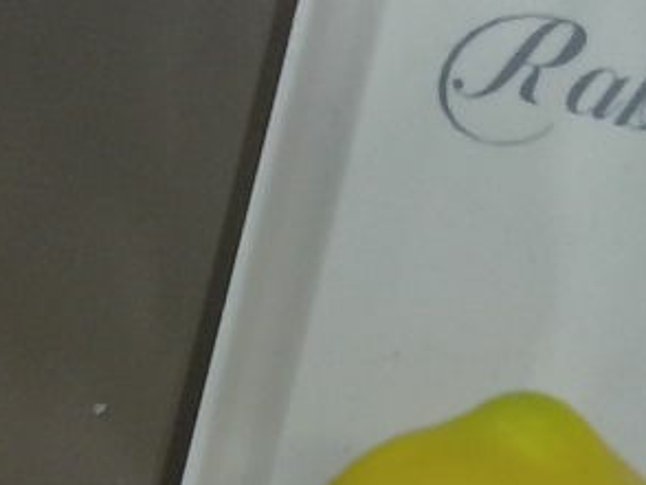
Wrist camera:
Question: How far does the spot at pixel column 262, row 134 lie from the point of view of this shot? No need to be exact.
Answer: 8 inches

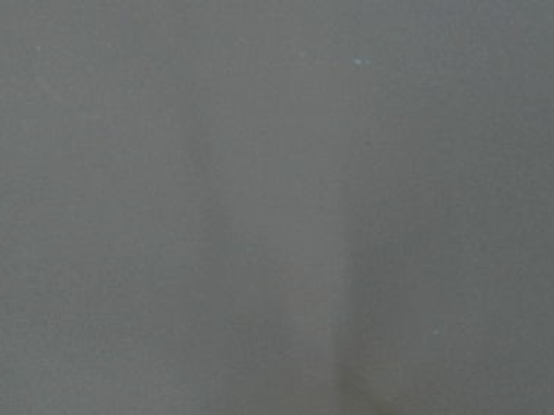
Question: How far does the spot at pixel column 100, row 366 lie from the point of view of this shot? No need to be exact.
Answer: 8 inches

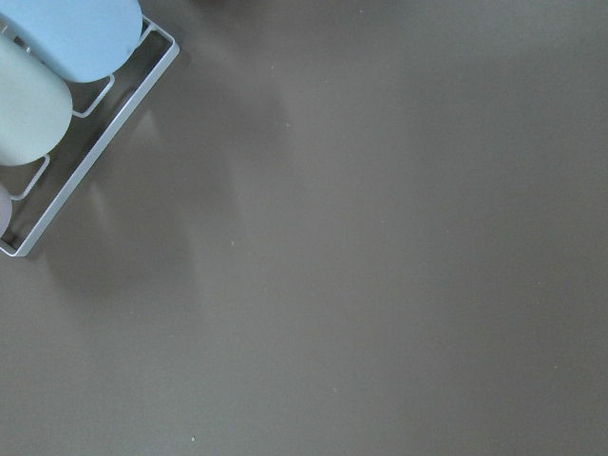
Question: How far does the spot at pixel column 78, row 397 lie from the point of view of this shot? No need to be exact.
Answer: 15 inches

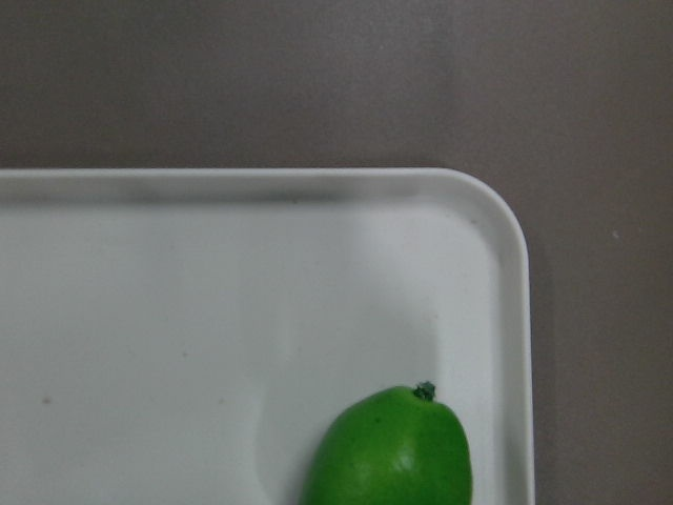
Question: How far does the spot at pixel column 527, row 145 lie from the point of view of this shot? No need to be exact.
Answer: 8 inches

